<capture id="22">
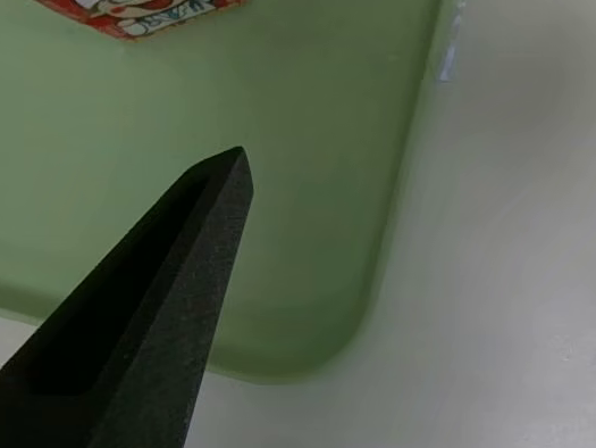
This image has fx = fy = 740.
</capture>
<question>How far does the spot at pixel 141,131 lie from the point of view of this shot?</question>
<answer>10.4 inches</answer>
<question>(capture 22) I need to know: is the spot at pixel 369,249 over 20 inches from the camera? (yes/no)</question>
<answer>No</answer>
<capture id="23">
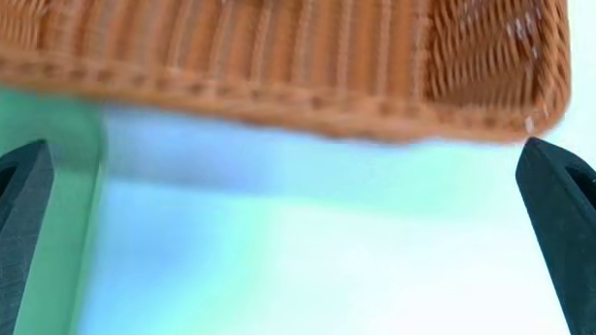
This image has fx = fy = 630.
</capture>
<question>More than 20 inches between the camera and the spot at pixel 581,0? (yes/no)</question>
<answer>No</answer>
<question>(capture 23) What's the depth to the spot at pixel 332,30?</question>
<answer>14.8 inches</answer>
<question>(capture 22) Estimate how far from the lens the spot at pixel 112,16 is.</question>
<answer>9.2 inches</answer>
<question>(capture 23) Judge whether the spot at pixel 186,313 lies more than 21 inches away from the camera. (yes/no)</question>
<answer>No</answer>
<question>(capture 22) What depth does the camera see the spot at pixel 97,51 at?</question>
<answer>10.4 inches</answer>
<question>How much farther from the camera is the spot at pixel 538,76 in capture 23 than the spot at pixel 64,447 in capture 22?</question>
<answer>8.6 inches</answer>
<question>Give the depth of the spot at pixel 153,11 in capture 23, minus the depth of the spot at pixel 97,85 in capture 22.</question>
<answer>3.8 inches</answer>
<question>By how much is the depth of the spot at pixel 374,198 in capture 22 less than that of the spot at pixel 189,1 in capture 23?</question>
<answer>4.8 inches</answer>
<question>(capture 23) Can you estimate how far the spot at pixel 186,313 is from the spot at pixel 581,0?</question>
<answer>12.6 inches</answer>
